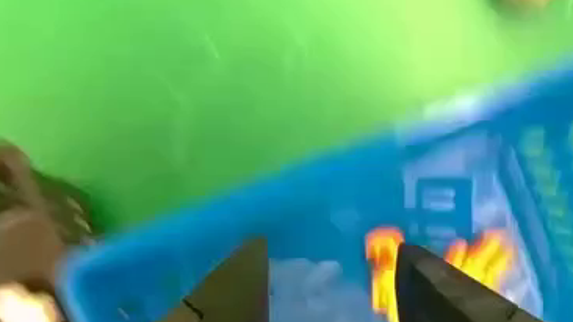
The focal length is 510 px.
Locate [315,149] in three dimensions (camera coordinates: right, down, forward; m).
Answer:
(0.010, -0.004, 0.177)

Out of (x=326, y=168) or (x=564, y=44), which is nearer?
(x=326, y=168)

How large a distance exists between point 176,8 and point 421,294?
137mm

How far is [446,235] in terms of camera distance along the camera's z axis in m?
0.172

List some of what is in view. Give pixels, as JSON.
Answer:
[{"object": "blue basket", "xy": [562, 163]}]

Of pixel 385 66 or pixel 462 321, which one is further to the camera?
pixel 385 66

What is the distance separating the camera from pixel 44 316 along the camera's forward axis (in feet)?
0.592

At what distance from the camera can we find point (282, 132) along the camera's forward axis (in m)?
0.178

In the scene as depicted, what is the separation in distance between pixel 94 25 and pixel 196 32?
0.037 meters

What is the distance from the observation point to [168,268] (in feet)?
0.577

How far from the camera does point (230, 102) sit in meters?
0.179

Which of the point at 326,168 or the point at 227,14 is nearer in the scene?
the point at 326,168

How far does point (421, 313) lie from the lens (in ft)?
0.281

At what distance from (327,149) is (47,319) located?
0.118m

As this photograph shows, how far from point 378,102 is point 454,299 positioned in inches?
4.25

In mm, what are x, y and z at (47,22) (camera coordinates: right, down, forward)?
(-87, -50, 185)

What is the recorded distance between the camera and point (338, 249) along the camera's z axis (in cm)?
17.5

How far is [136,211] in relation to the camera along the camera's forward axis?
0.596 ft
